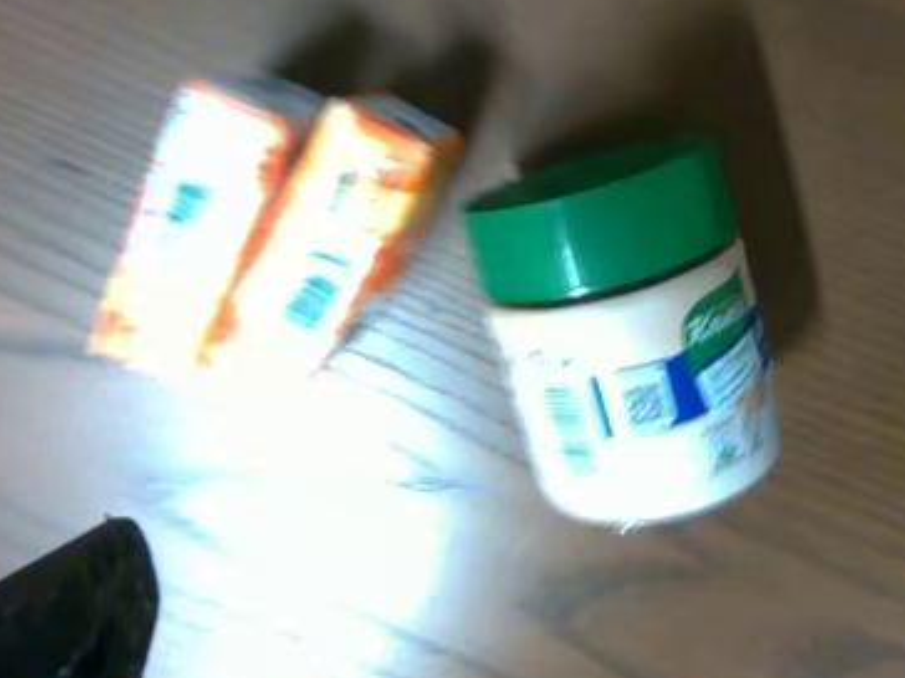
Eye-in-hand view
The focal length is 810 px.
Prompt: How far do the arm's fingertips sit from the green lid?
a: 6.6 cm
b: 13.4 cm
c: 9.4 cm
d: 4.6 cm
Response: c

Prompt: Is the gripper lined up with the small orange tissue packet at (237,122) to within 3.3 cm?
a: Yes
b: No
Response: b

Prompt: Is the gripper going to be short of the small orange tissue packet at (237,122) even after moving 8 cm in the direction it points?
a: Yes
b: No
Response: a

